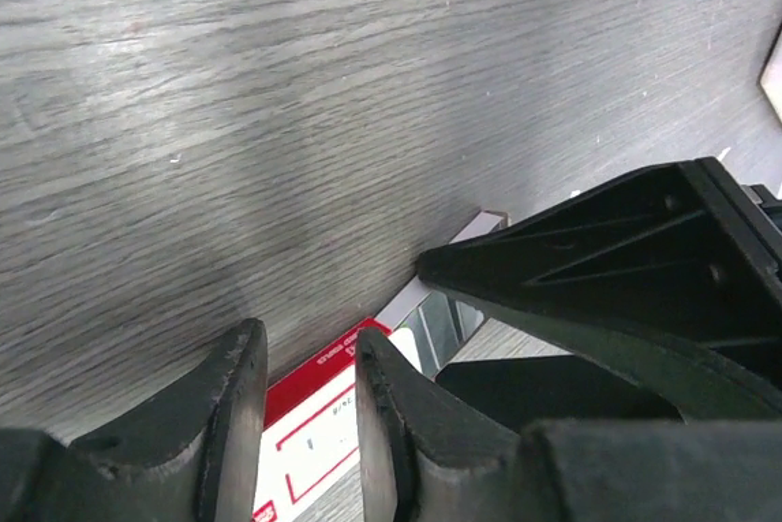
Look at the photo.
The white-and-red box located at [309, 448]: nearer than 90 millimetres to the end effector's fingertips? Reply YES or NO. YES
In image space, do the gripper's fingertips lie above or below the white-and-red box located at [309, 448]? above
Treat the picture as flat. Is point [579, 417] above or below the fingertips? below
